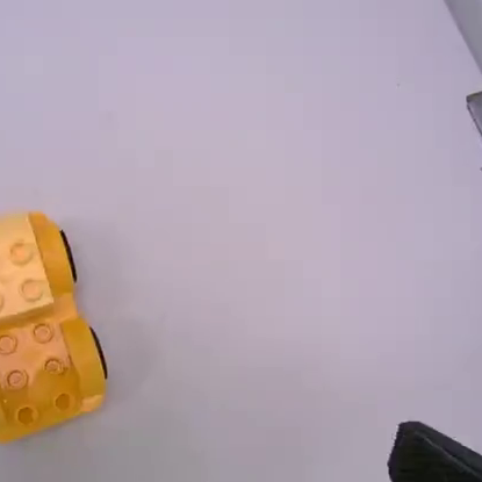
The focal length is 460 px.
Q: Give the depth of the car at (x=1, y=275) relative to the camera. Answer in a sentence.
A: It's about 18.3 cm away.
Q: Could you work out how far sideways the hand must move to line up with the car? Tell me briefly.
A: Best guess: 7.1 cm to the left.
